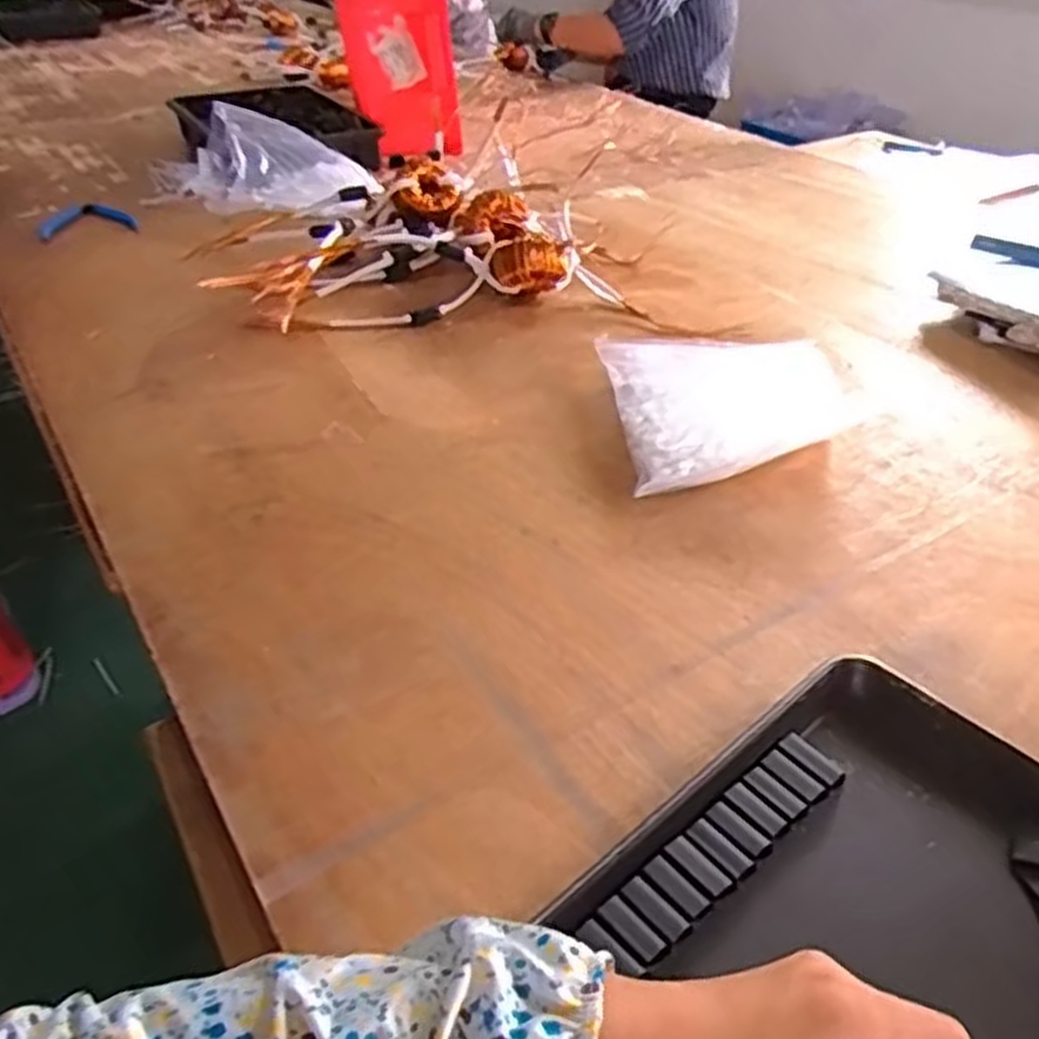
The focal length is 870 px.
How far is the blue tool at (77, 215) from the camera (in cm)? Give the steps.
Opposite edges: (37, 230), (136, 219)
Physical size parallel to the image plane: about 13.2 cm
Size in the image = sqrt((136 - 37)^2 + (230 - 219)^2) = 100 px
Distance = focal length * physical size / size in the image = 870 * 13.2 / 100 = 114.8 cm
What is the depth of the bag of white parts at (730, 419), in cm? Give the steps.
Opposite edges: (617, 413), (865, 413)
Physical size parallel to the image plane: about 21.7 cm
Size in the image = 865 - 617 = 248 px
Distance = focal length * physical size / size in the image = 870 * 21.7 / 248 = 76.1 cm
